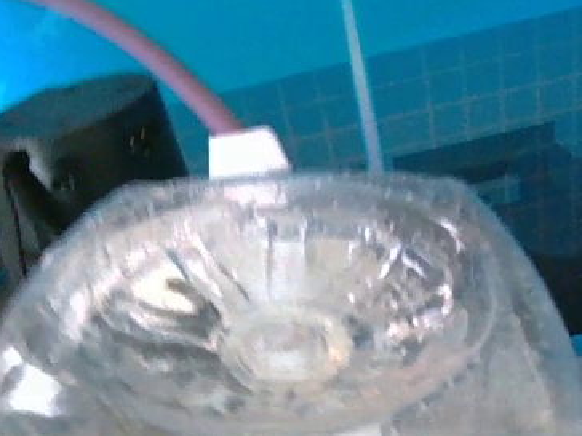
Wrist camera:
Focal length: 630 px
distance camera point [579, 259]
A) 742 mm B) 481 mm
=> A) 742 mm
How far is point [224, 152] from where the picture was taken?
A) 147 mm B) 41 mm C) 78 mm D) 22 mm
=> A) 147 mm
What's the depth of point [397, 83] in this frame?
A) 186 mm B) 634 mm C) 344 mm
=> B) 634 mm
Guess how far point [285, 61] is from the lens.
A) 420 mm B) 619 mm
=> B) 619 mm
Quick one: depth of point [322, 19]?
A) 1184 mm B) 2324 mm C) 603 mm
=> C) 603 mm
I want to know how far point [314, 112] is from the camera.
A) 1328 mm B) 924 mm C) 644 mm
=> C) 644 mm
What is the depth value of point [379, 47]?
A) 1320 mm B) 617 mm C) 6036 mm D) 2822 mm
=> B) 617 mm
